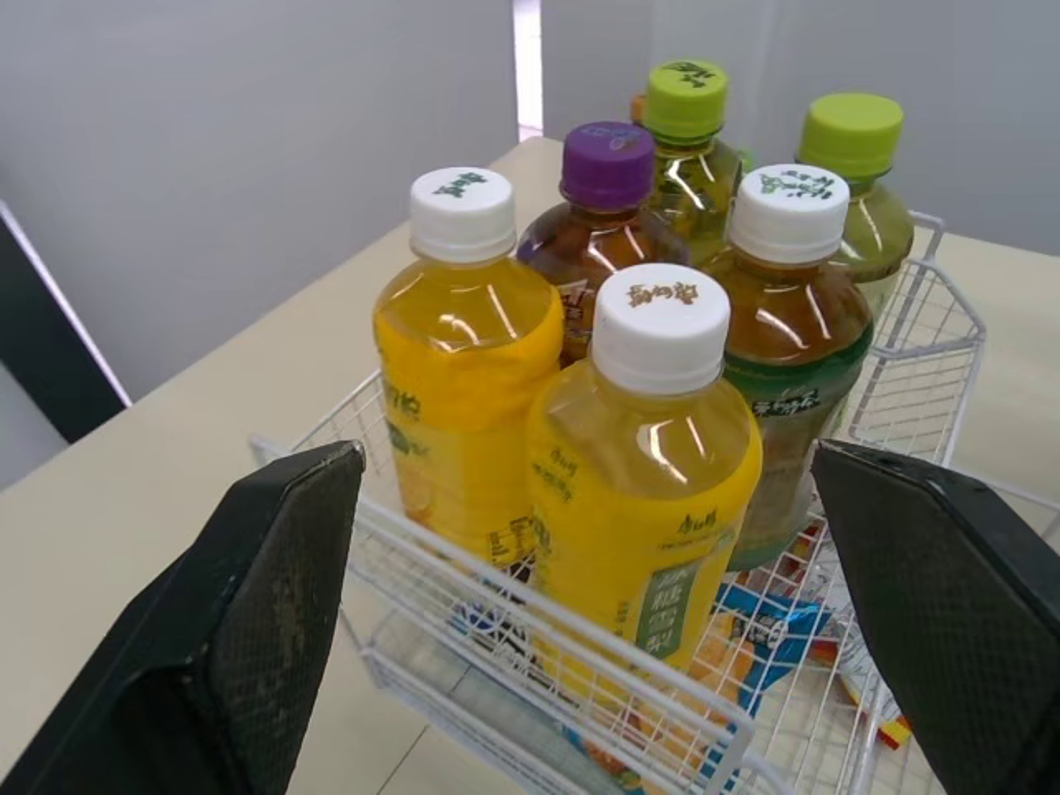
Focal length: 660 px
Operator: Please work out how wide the bottle cap at [660, 323] is. A rough figure will do.
Robot: About 3 centimeters, judging by the image.
Operator: Please work out how wide the purple cap at [608, 156] is. A rough figure will do.
Robot: About 3 centimeters, judging by the image.
Operator: Using depth, how far is the purple cap at [608, 156] from the bottle cap at [660, 323]? A rough figure will do.
Robot: My estimate is 9 centimeters.
Operator: Which is the more faraway one, the purple cap at [608, 156] or the bottle cap at [660, 323]?
Robot: It would be the purple cap.
